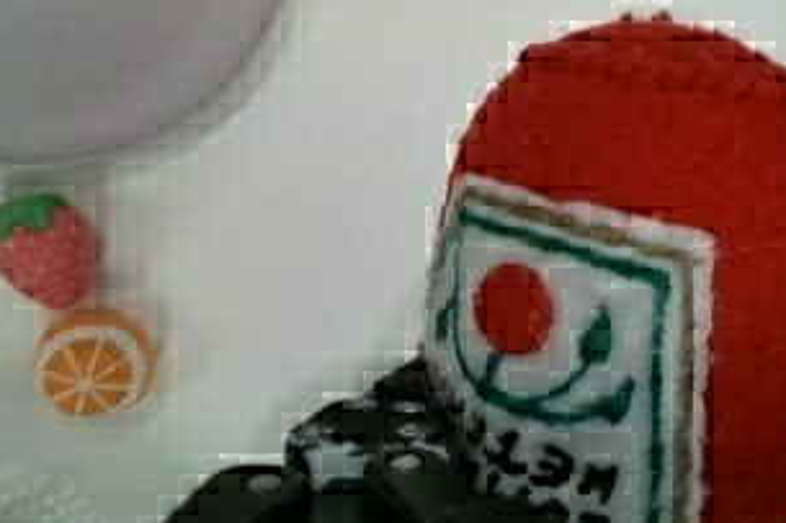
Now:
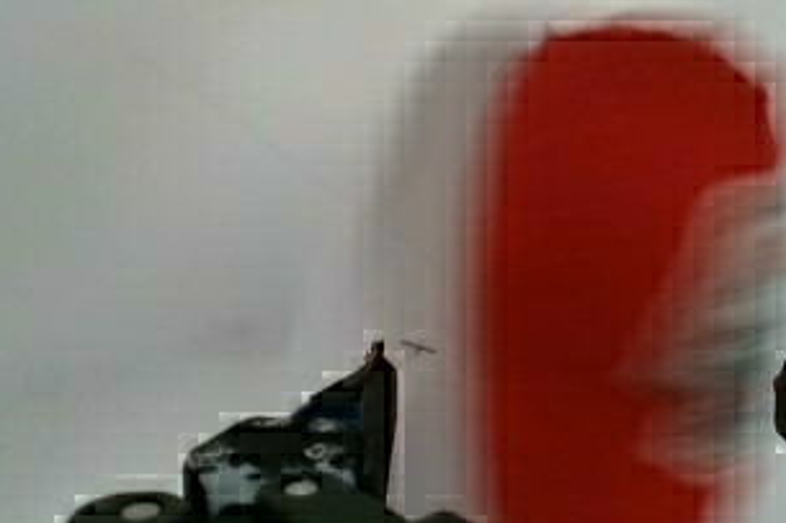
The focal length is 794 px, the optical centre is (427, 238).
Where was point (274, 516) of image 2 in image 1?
on the gripper
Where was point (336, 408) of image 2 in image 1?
on the gripper
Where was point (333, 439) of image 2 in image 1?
on the gripper
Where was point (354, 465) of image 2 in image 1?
on the gripper
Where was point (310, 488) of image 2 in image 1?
on the gripper
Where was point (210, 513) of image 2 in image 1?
on the gripper
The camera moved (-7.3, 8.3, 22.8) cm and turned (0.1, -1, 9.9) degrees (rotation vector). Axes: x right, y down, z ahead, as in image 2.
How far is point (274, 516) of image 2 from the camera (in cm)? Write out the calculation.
Match in image 1: it moves with the camera, so can't triangulate
Estimated depth: about 9.8 cm
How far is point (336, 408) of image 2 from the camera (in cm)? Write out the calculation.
Match in image 1: it moves with the camera, so can't triangulate
Estimated depth: about 13.0 cm
